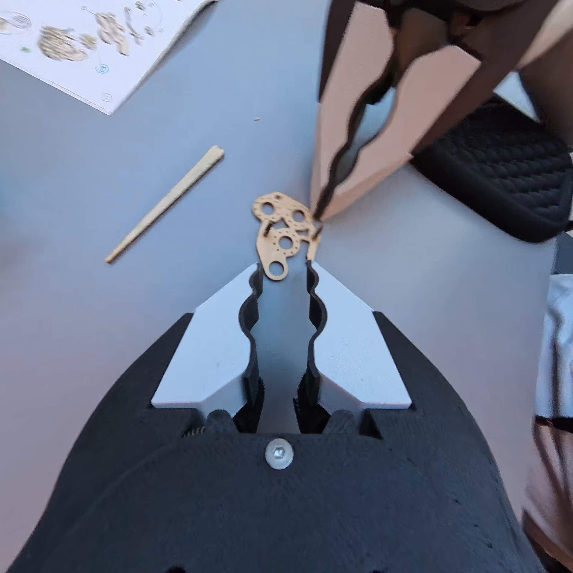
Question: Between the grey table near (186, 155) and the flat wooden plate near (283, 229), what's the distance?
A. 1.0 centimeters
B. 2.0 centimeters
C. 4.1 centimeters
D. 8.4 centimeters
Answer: D

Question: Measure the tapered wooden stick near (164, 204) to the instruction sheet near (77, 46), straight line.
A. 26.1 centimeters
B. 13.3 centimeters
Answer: B

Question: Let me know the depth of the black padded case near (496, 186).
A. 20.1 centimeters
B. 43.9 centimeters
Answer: A

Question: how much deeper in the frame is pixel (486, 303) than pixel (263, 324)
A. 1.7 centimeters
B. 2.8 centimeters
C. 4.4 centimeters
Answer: C

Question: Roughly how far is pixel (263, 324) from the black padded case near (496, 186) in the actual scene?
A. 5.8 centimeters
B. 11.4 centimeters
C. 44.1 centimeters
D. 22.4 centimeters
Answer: D

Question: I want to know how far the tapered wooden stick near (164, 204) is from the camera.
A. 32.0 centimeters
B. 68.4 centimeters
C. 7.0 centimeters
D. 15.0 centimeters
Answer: D

